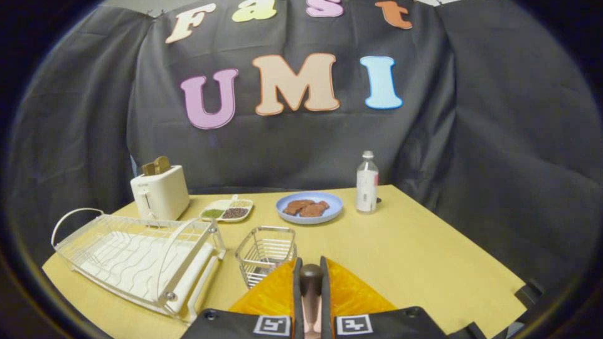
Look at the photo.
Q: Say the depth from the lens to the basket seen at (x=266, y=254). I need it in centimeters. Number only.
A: 41.2
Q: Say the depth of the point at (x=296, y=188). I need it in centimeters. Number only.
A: 94.6
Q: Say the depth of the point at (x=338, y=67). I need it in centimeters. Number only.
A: 82.3
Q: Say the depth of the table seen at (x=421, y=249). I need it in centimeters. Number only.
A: 37.8
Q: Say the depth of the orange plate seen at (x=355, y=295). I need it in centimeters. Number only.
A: 8.3
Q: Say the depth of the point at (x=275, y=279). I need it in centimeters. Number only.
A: 10.6
